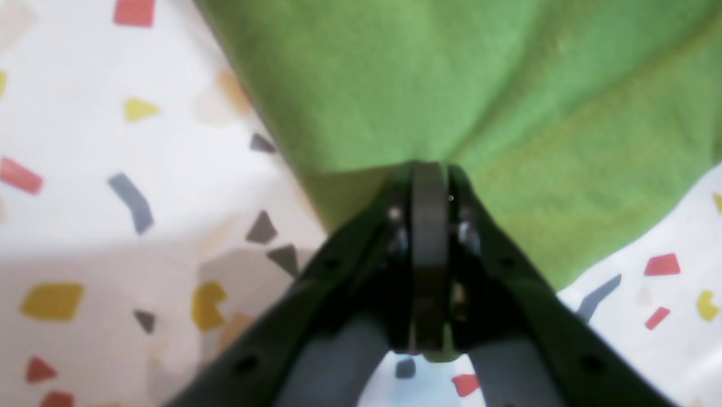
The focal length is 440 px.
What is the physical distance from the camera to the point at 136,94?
0.107 m

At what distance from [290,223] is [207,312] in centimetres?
3.0

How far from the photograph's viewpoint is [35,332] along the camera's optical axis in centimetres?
11.2

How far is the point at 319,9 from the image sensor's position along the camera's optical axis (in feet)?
0.351

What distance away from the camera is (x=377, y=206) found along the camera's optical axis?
0.342 ft

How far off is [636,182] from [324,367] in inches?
4.23

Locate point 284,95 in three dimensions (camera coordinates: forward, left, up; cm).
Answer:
(11.1, 1.8, 2.6)

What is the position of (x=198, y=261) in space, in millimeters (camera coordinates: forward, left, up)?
(113, 39, -14)

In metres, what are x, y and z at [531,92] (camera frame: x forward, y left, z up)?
(0.120, -0.049, 0.032)

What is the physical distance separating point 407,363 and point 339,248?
50mm

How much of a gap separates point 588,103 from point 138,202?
12.4 centimetres

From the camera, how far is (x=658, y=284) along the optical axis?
12.9 centimetres

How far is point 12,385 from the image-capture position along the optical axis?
0.113 m

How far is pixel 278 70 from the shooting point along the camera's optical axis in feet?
0.360

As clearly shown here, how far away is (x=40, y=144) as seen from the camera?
0.106 metres

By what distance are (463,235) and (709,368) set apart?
114 millimetres

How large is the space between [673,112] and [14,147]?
0.171 meters

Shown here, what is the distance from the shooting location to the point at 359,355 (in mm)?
91

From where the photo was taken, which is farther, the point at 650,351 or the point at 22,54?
the point at 650,351
